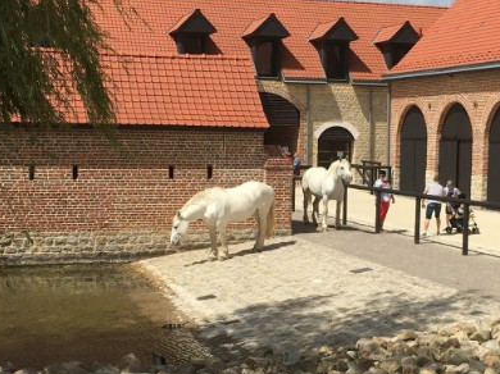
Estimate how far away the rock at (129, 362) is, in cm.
693.9
